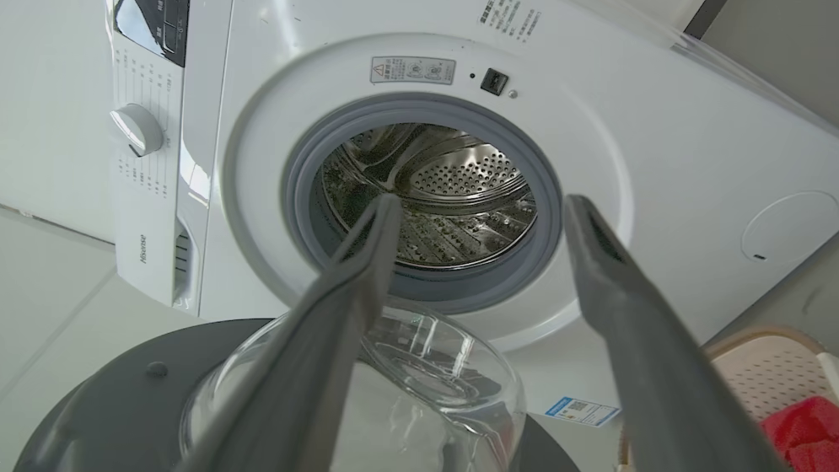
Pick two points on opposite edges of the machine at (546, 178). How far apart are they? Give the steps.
Real size ≈ 82.5 cm
Opposite edges: (114, 57), (810, 253)
Size in pixels = √((810 - 114)² + (253 - 57)²) = 723 px
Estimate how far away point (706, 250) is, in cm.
51.1
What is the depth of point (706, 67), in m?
0.384
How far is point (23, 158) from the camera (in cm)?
112.5
